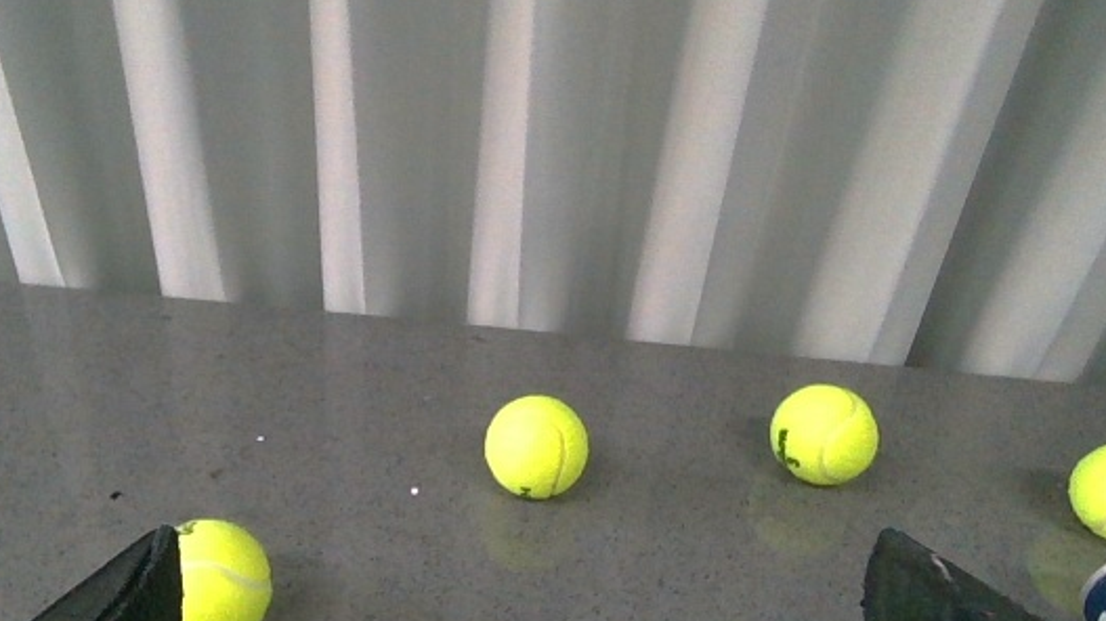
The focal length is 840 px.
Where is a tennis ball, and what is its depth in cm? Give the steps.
Location: (825, 433)
Edge pixels: (788, 397), (862, 471)
Apparent size = √((862 − 788)² + (471 − 397)²) = 105 px
Actual size ≈ 6.8 cm
Distance = focal length × actual size / apparent size = 840 × 6.8 / 105 = 54.4 cm
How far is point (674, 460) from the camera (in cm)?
60.1
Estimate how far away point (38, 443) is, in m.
0.578
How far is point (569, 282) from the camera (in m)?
0.742
